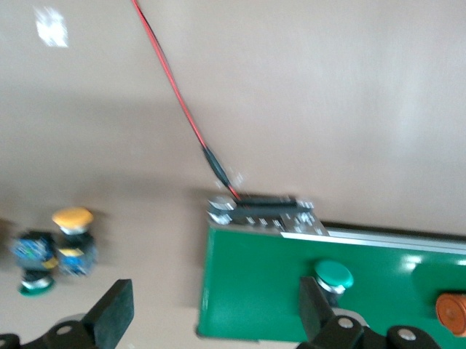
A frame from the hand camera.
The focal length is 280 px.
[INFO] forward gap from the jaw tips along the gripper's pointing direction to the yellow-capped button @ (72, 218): 0.173 metres
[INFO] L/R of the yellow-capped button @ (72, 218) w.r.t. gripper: left
